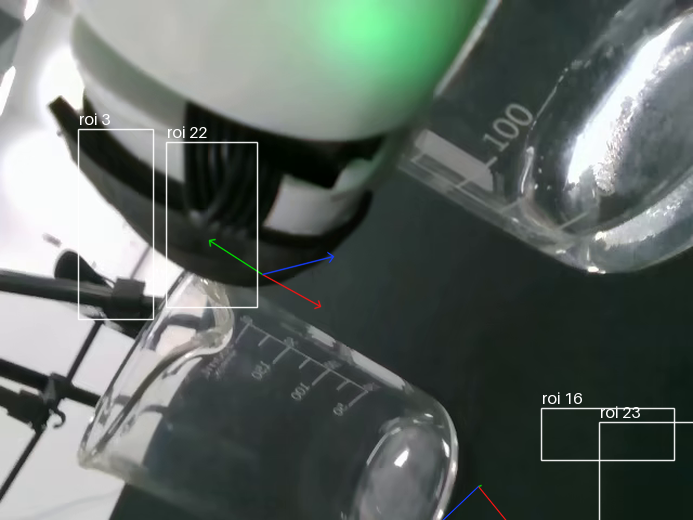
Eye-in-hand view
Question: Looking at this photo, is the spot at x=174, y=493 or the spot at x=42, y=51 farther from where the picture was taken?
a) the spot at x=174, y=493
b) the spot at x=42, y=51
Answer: b) the spot at x=42, y=51

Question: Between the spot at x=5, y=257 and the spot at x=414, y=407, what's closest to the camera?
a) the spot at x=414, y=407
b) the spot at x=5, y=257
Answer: a) the spot at x=414, y=407

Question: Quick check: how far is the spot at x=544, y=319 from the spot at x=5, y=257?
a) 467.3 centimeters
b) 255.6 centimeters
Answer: a) 467.3 centimeters

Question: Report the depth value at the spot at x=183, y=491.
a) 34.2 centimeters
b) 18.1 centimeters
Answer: b) 18.1 centimeters

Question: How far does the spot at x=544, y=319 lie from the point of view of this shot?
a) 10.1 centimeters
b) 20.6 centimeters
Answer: b) 20.6 centimeters

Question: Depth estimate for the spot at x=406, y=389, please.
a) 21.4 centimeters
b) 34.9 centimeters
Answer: a) 21.4 centimeters

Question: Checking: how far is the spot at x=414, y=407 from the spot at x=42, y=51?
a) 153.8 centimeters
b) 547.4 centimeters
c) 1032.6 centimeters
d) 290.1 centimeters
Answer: b) 547.4 centimeters

